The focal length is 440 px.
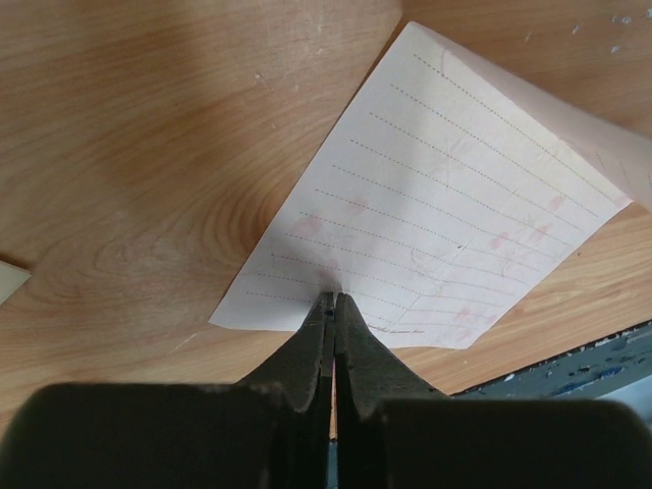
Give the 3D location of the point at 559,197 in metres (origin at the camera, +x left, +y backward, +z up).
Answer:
(-0.085, -0.157, 0.017)

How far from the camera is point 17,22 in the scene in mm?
71

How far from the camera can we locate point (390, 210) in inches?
5.17

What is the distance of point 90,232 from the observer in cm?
10.2

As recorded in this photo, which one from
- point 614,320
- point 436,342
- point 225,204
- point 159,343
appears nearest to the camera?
point 225,204

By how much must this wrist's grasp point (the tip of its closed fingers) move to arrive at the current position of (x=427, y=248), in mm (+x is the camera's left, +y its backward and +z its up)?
(-32, -2, 18)

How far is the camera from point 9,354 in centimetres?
11.9

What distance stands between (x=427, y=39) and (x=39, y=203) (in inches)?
3.56

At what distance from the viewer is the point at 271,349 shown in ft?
0.528

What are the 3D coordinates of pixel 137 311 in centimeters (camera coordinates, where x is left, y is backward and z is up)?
(5.3, -12.4, -1.9)

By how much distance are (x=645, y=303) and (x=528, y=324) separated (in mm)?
106

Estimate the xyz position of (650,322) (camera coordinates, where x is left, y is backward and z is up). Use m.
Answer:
(-0.229, -0.301, -0.055)

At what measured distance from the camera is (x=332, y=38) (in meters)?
0.090

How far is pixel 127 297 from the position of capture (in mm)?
120

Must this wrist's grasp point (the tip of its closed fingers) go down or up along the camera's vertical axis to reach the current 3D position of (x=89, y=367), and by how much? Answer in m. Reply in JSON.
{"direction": "down", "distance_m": 0.018}

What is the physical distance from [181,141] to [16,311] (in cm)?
6.2

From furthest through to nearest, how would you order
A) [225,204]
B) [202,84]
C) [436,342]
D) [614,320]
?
[614,320] > [436,342] > [225,204] > [202,84]

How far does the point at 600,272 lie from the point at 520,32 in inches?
6.25

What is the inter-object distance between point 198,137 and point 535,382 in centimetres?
28.9

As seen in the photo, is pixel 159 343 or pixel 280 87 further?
pixel 159 343

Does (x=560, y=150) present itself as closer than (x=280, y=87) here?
No

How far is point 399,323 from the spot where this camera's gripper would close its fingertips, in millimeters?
43

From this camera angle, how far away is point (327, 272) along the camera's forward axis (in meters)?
0.141

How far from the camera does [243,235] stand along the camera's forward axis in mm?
118

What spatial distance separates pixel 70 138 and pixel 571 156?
143 millimetres

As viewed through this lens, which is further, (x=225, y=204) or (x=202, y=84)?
(x=225, y=204)

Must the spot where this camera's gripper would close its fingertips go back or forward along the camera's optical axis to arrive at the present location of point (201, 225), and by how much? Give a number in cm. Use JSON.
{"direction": "back", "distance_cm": 3.8}
